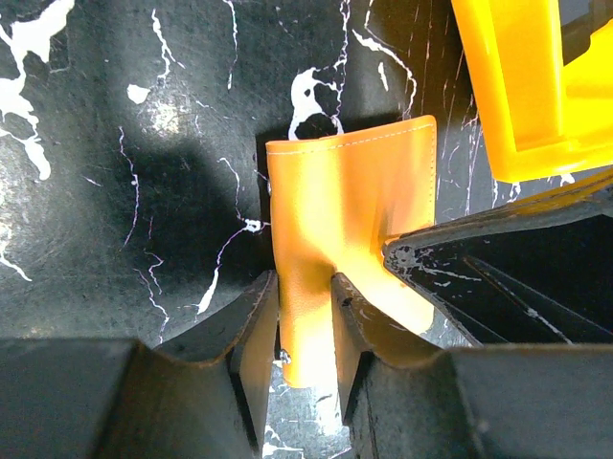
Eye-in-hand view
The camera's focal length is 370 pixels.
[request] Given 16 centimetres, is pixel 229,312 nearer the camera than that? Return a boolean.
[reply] true
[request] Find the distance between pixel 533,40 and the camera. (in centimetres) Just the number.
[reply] 12.3
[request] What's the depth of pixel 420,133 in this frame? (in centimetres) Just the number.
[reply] 15.2
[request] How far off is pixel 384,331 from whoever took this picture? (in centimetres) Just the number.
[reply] 8.8
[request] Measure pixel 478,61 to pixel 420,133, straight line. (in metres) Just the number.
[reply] 0.033
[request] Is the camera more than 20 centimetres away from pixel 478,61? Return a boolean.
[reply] false
